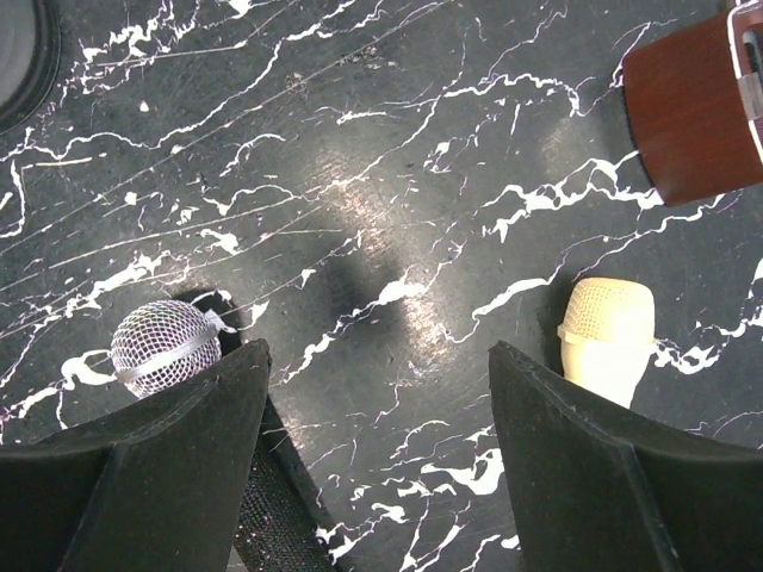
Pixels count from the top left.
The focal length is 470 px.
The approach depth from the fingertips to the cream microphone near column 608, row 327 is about 6.6cm.
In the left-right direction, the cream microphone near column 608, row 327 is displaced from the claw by 12.3cm to the right.
